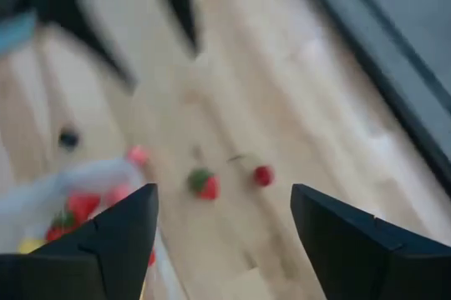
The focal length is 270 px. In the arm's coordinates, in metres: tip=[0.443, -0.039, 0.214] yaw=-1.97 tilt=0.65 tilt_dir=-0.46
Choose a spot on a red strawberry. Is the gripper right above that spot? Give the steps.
Red strawberry: pixel (83, 201)
Going straight down, the gripper lands at: (206, 219)
Gap right in the image ≈ -0.135 m
Gap up in the image ≈ 0.017 m
Image right, in the arm's axes = (cos(yaw), sin(yaw)) = (cos(-1.97), sin(-1.97)) = (-0.389, -0.921)
Image up, in the arm's axes = (-sin(yaw), cos(yaw)) = (0.921, -0.389)
Move = gap right * image right + gap up * image up = -0.135 * (-0.389, -0.921) + 0.017 * (0.921, -0.389) = (0.068, 0.118) m
Goal = tip + move = (0.443, -0.039) + (0.068, 0.118) = (0.511, 0.079) m
Distance to move = sqrt(0.068^2 + 0.118^2) = 0.136 m
Lined up (within 0.02 m)? 0.136 >= 0.02, so no
